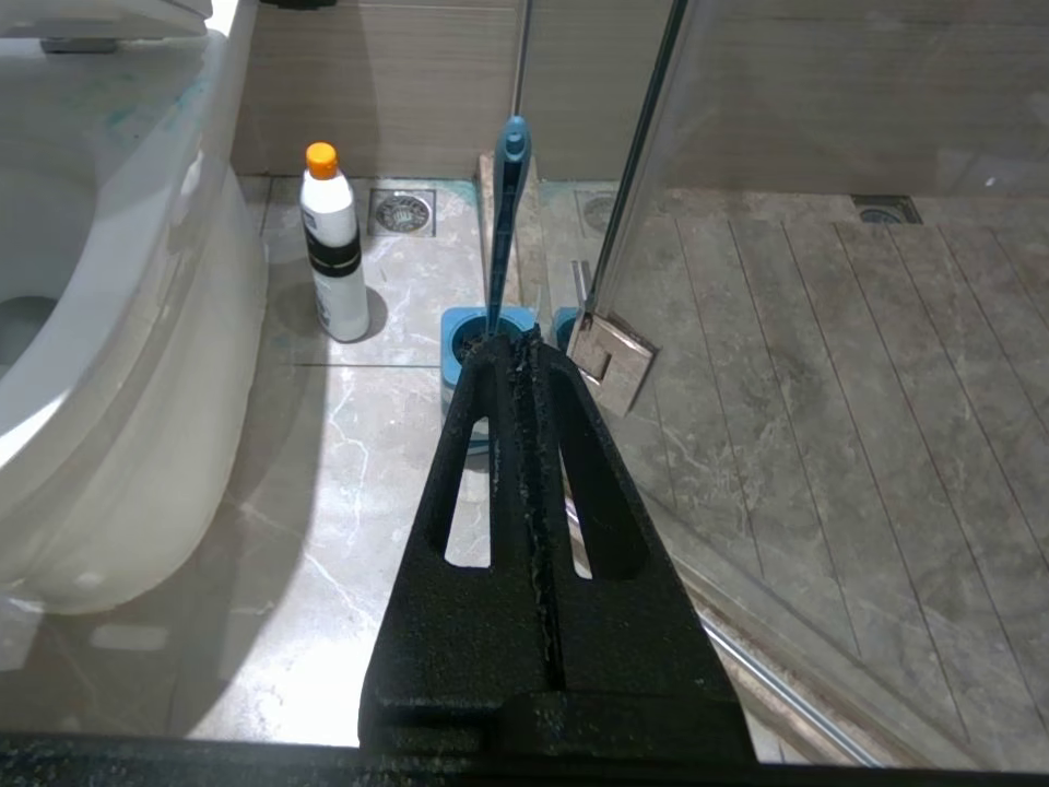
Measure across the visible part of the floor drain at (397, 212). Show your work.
True span ≈ 9.2 cm
Endpoints: (372, 212), (432, 212)
Span in pixels = 432 − 372 = 60 px
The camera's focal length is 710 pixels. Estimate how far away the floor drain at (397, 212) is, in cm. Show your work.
Distance = focal length × true span / span in pixels = 710 × 9.2 / 60 = 108.9 cm
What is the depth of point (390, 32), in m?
0.928
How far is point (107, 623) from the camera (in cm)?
74.7
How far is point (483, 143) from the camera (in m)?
1.067
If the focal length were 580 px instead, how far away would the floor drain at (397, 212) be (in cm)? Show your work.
Distance = focal length × true span / span in pixels = 580 × 9.2 / 60 = 88.9 cm
